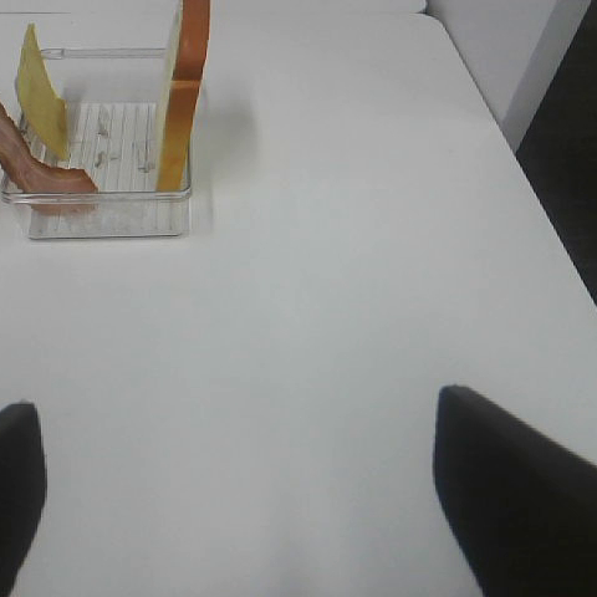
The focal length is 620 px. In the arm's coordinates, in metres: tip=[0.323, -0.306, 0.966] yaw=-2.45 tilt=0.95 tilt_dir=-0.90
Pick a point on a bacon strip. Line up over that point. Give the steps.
Bacon strip: at (35, 177)
Where the gripper would land: below the picture
Error right in the picture ≈ -0.127 m
Error up in the picture ≈ 0.269 m
Picture right, in the arm's axes = (cos(yaw), sin(yaw)) = (cos(-2.45), sin(-2.45)) = (-0.770, -0.638)
Picture up, in the arm's axes = (-sin(yaw), cos(yaw)) = (0.638, -0.770)
Move = error right × picture right + error up × picture up = -0.127 × (-0.770, -0.638) + 0.269 × (0.638, -0.770) = (0.269, -0.126) m
Target = tip + move = (0.323, -0.306) + (0.269, -0.126) = (0.592, -0.432) m
Distance to move = √(0.269² + (-0.126)²) = 0.297 m
Lined up before the move (within 0.02 m)? 0.297 ≥ 0.02, so no
